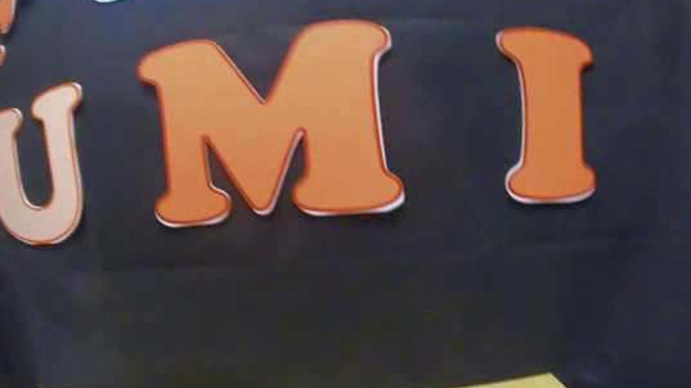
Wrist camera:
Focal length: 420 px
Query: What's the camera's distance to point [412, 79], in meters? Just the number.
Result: 0.519
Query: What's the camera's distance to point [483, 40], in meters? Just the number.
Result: 0.517
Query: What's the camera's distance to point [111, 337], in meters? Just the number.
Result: 0.554
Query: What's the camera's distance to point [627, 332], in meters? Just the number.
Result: 0.591
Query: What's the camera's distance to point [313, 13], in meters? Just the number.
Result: 0.502
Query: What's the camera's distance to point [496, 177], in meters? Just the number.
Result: 0.543
